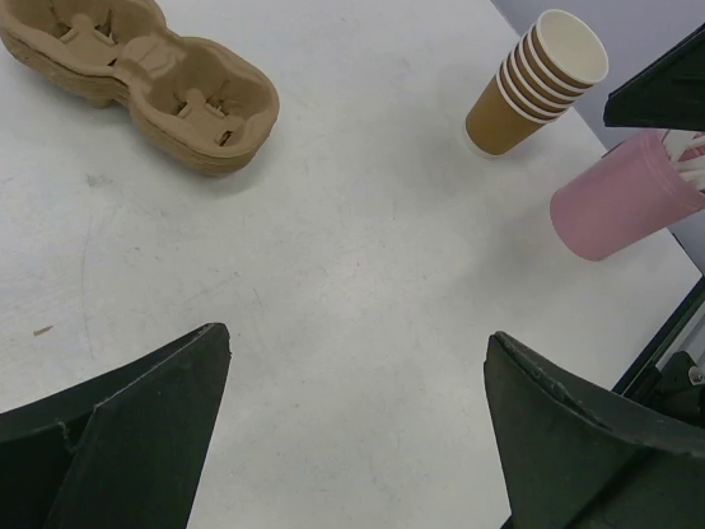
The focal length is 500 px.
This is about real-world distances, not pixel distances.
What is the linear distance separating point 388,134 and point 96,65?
0.942 ft

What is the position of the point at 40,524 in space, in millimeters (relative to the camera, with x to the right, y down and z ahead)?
(-43, 35, 68)

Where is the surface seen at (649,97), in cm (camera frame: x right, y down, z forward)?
(15.0, -8.4, 24.7)

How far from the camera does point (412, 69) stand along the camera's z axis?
61.7cm

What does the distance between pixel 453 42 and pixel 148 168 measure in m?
0.44

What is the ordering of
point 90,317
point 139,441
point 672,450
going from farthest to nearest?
1. point 90,317
2. point 139,441
3. point 672,450

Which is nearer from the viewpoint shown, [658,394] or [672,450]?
[672,450]

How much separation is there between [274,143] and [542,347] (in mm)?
349

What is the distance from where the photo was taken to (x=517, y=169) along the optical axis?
0.62m

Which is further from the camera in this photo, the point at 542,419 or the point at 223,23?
the point at 223,23

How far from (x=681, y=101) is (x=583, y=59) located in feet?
0.98

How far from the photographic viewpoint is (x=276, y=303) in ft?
1.42

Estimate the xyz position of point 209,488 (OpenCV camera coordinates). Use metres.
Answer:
(-0.103, 0.162, 0.358)

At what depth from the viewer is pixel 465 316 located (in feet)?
1.65

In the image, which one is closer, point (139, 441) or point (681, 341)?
point (139, 441)

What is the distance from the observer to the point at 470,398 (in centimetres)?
46.6

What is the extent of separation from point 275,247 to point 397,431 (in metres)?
0.20

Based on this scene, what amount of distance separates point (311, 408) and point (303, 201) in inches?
7.65

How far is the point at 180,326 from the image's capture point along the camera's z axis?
0.40 m

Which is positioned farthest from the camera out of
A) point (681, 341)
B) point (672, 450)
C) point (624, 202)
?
point (681, 341)

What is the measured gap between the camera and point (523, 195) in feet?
1.98

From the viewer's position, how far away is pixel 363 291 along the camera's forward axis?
469 millimetres

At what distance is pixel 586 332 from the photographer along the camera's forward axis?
55.7 cm
